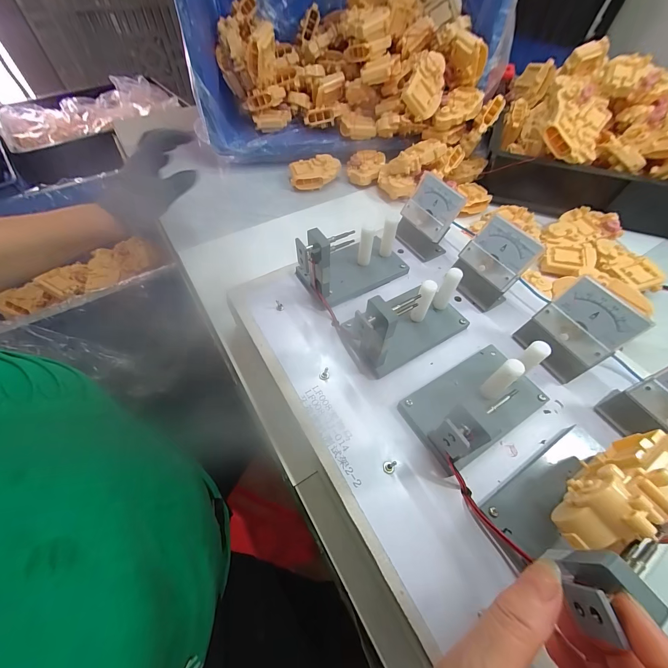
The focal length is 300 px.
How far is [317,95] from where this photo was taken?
2.013 feet

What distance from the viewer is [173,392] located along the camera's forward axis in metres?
0.604

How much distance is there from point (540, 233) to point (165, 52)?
245.5 cm

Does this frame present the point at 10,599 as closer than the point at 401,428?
Yes

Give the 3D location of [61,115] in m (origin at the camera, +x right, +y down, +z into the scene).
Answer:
(-0.885, -0.709, 0.968)

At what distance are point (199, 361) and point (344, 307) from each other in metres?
0.408

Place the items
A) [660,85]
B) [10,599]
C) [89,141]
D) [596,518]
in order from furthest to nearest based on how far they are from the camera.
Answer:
[89,141] > [660,85] > [596,518] > [10,599]

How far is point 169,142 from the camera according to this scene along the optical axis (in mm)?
406

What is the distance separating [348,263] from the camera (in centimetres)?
36.3

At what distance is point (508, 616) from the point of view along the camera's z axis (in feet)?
0.469

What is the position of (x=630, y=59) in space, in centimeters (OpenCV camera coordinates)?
(48.8, -45.2, 49.0)

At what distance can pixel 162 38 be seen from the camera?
180.4cm

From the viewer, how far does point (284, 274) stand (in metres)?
0.365

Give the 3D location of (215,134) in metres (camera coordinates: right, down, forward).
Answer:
(-0.225, -0.378, 0.566)

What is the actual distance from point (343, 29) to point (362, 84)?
9.6 centimetres

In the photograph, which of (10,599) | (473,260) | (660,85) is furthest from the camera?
(660,85)

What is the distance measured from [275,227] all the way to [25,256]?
338mm

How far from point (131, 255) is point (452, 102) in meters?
0.755

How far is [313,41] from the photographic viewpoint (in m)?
0.589

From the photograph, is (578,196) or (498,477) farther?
(578,196)

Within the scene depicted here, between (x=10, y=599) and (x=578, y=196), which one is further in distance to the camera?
(x=578, y=196)

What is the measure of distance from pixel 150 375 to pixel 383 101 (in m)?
0.704

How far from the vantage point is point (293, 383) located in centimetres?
28.3
